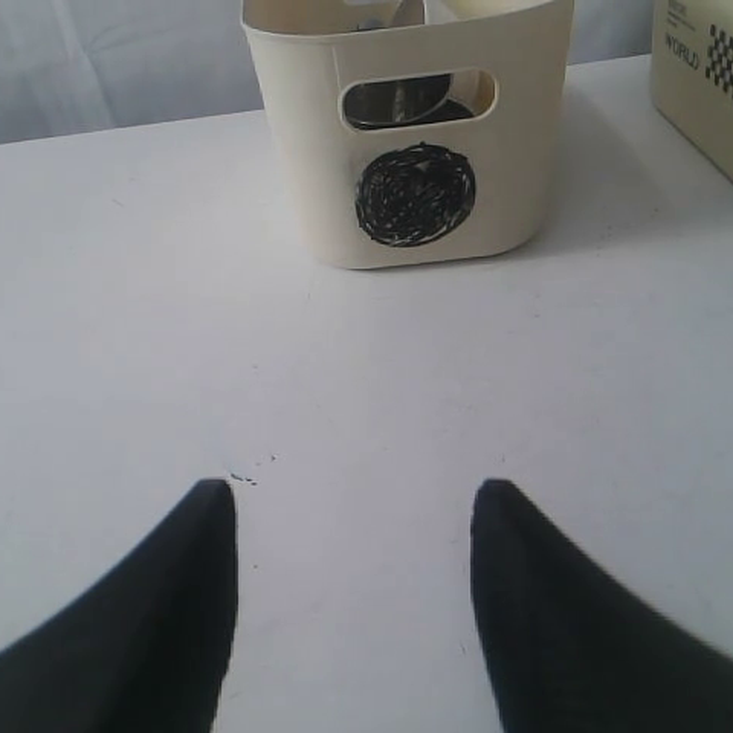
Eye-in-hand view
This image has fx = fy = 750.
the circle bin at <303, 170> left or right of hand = left
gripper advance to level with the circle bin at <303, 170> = 289 millimeters
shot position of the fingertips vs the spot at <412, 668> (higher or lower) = higher
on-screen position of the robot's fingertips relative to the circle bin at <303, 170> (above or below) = below
